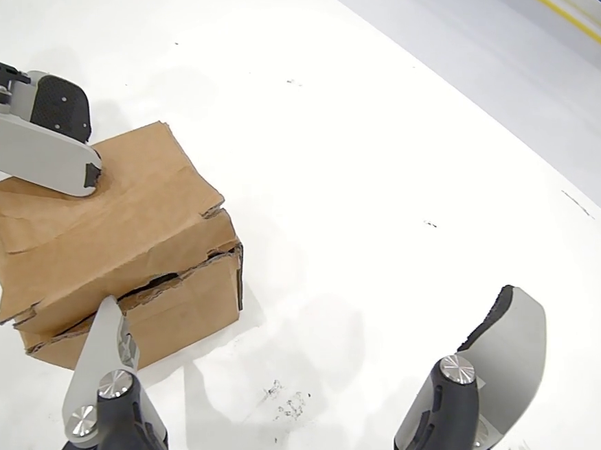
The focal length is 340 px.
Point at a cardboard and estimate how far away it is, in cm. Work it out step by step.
Position in the image: (153, 241)
Endpoints: (0, 300), (227, 213)
Size in pixels = sqrt((227 - 0)^2 + (300 - 213)^2) = 243 px
Real size: about 8.7 cm
Distance = focal length * real size / size in pixels = 340 * 8.7 / 243 = 12.2 cm
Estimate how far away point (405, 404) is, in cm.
19.5
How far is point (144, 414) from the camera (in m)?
0.082
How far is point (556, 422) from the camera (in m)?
0.201
